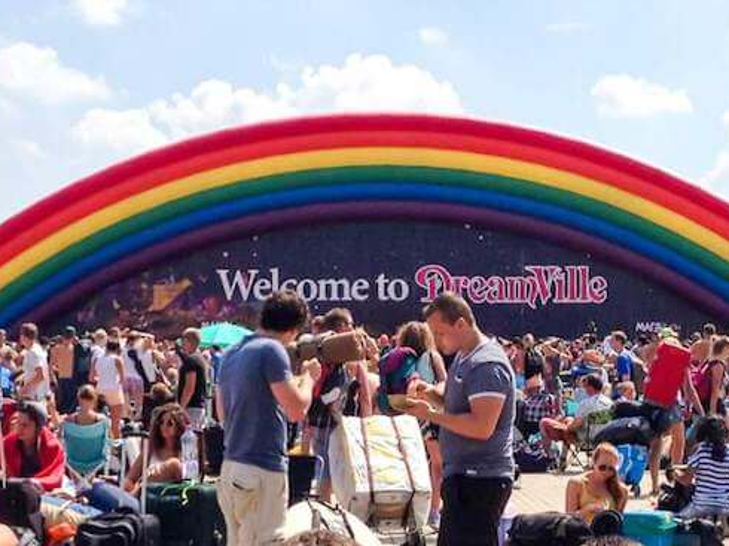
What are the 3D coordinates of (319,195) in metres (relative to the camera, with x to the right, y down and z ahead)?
(-0.91, -1.54, 29.93)

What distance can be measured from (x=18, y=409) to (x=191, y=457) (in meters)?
1.24

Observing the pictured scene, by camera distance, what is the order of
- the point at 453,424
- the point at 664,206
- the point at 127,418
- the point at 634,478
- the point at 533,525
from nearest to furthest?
the point at 453,424
the point at 533,525
the point at 634,478
the point at 127,418
the point at 664,206

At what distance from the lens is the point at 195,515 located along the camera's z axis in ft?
28.1

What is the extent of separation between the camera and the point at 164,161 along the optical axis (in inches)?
1143

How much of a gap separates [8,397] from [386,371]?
10136 millimetres

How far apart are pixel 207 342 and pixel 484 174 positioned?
1410 cm

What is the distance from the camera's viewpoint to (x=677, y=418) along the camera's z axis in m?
14.5

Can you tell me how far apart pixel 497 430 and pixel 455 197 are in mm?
23324

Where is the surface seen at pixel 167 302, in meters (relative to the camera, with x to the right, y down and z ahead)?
(-4.04, 0.61, 30.54)

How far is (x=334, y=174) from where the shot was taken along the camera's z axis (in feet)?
97.2

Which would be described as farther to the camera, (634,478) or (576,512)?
(634,478)

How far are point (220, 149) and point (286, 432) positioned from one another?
22.8 metres

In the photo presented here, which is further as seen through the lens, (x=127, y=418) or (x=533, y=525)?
(x=127, y=418)

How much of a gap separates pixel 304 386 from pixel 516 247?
24393mm

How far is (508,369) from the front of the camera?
6.66 meters

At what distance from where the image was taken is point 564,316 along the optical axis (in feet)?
102

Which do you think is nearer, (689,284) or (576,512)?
(576,512)

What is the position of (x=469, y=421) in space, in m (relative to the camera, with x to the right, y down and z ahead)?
(0.47, 0.66, 6.56)

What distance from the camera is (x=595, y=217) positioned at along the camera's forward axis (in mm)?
29543

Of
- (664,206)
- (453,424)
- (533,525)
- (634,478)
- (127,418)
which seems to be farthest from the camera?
(664,206)

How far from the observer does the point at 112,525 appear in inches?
334

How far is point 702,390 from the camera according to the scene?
54.4 ft
